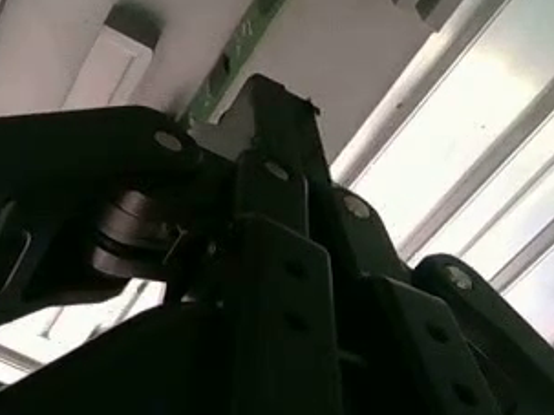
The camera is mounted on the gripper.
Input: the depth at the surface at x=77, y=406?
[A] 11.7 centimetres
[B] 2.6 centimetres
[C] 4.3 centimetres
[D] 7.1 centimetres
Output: D
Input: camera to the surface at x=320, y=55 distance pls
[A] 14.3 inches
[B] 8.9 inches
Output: B
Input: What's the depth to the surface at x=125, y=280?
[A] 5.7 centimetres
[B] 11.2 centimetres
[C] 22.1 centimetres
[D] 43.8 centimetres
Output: B
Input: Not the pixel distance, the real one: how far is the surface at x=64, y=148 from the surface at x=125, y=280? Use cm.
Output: 2.3 centimetres
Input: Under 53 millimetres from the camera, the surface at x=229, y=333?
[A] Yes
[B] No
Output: B
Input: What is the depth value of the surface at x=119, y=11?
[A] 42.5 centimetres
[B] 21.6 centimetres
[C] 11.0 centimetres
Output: B
